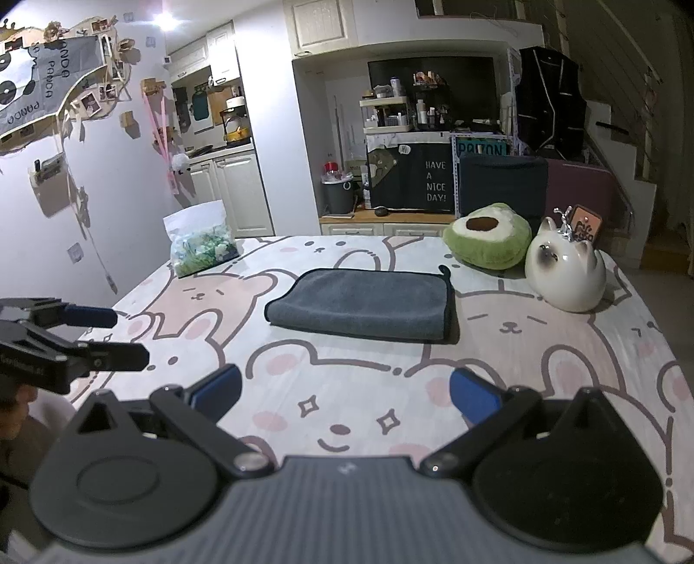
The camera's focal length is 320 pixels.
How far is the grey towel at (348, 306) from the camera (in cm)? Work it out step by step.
Physical size ≈ 30.6 cm
Endpoints: (265, 308), (452, 304)
Size in the image = √((452 − 265)² + (308 − 304)²) = 187 px
Distance from the camera = focal length × physical size ÷ size in the image = 320 × 30.6 ÷ 187 = 52.4 cm
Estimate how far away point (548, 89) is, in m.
1.359
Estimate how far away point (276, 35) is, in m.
1.667
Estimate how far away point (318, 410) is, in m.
0.382
